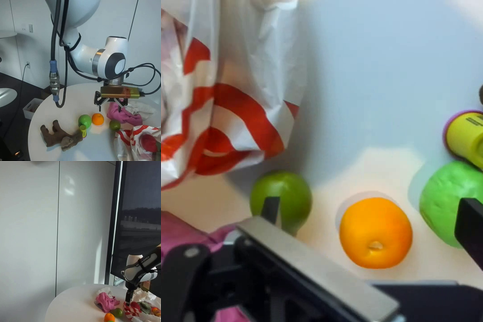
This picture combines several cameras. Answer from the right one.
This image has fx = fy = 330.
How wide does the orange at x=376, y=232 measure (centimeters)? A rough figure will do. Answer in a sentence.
The orange at x=376, y=232 measures 8 centimetres across.
